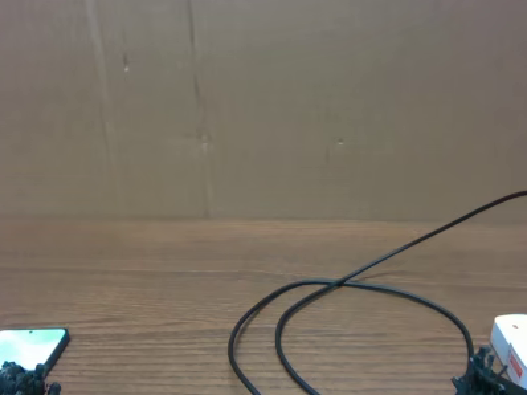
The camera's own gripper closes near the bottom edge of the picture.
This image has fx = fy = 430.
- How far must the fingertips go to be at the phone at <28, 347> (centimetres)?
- about 37.2 cm
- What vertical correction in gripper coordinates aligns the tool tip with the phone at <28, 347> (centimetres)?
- 19.0 cm down
